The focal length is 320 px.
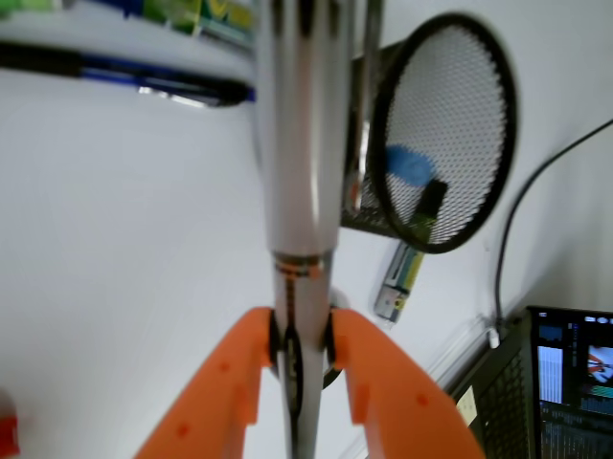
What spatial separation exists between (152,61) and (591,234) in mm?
654

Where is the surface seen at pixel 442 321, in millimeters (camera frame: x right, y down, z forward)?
(126, 88, 330)

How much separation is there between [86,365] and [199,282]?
0.064m

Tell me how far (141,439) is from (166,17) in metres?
0.211

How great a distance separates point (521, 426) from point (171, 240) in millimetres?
521

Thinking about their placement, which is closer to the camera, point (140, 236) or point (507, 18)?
point (140, 236)

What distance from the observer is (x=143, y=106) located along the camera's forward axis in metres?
0.153

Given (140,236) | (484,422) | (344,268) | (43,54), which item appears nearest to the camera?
(43,54)

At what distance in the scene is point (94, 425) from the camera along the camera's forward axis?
16.4 centimetres

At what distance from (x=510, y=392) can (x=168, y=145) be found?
0.469m

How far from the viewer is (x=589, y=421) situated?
0.426 meters

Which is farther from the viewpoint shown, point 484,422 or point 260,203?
point 484,422

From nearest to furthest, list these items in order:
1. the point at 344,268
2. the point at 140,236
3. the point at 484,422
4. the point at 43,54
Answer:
the point at 43,54 → the point at 140,236 → the point at 344,268 → the point at 484,422

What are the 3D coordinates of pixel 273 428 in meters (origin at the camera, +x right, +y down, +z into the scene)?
(-0.031, 0.138, 0.233)

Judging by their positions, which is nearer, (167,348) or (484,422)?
(167,348)

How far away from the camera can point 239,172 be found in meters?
0.186

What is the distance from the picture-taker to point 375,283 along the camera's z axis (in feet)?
0.879

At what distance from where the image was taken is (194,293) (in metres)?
0.184

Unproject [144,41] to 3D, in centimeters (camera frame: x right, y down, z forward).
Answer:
(-7.8, -8.7, 14.7)

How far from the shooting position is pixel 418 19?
9.32 inches

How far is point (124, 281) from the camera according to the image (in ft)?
0.534

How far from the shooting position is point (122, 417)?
0.171 m

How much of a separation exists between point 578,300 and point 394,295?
476mm
